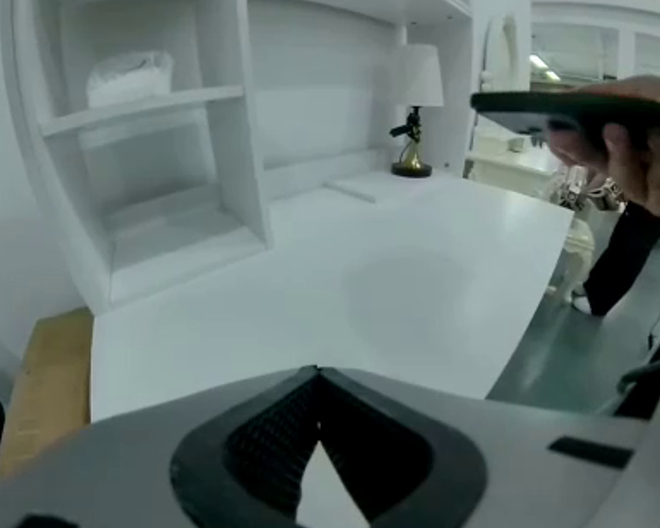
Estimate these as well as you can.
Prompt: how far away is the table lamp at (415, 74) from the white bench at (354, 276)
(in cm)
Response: Somewhere around 65.9 centimetres.

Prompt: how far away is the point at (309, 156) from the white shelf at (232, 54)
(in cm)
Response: Somewhere around 44.7 centimetres.

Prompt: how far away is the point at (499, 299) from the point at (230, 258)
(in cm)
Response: Somewhere around 41.6 centimetres.

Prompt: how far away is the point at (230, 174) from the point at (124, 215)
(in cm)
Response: Somewhere around 26.4 centimetres.

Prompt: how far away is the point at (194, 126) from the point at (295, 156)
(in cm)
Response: Somewhere around 29.8 centimetres.

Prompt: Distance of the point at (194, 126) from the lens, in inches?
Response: Roughly 19.4 inches from the viewpoint.

